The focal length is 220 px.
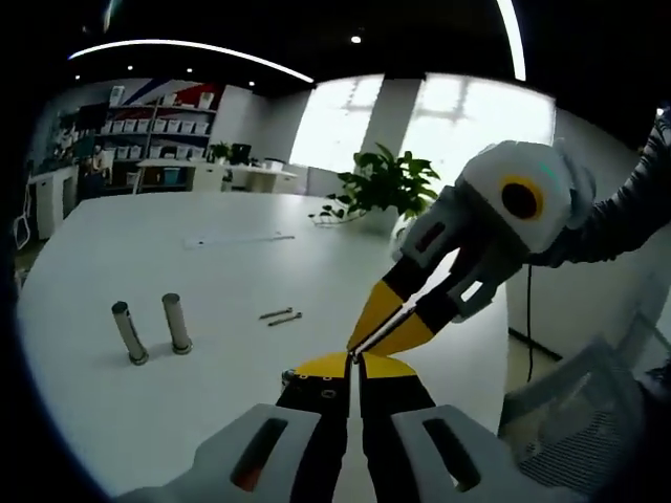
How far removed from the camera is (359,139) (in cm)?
311.2

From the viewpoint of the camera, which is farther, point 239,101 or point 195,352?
point 239,101

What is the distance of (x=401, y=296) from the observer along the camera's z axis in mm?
132

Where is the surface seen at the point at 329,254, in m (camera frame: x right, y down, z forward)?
(-0.048, -0.007, 0.543)

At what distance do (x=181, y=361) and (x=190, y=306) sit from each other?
0.094m

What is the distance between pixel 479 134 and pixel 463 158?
0.383 m

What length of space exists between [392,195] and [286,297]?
590mm

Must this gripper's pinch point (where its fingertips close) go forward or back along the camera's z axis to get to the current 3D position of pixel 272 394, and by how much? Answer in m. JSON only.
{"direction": "forward", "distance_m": 0.056}

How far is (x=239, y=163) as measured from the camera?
3069 millimetres

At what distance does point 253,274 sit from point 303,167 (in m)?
4.017

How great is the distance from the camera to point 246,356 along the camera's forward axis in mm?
203

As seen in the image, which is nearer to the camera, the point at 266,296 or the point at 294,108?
the point at 266,296

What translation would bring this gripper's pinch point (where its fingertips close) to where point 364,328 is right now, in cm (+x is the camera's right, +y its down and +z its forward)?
(0.6, -1.5, 1.5)

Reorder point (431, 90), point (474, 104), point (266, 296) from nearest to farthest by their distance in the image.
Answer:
point (266, 296), point (474, 104), point (431, 90)

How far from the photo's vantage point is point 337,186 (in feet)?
5.901

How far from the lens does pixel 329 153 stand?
3519 mm

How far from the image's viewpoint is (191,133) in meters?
3.219

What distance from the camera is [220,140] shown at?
3.952m

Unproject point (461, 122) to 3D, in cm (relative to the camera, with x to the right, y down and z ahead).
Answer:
(136.4, -163.7, 208.2)

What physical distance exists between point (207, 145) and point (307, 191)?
4011mm

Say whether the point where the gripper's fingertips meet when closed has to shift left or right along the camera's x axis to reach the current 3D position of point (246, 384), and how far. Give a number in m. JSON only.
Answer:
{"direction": "left", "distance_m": 0.102}

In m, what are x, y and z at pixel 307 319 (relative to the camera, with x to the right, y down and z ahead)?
(-0.058, 0.086, 0.297)

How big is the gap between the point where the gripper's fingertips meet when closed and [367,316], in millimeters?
28

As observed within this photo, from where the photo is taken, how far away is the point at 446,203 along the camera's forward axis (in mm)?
142

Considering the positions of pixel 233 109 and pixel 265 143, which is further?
pixel 265 143

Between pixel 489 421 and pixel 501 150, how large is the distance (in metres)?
0.285

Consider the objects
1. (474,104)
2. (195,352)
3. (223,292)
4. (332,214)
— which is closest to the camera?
(195,352)
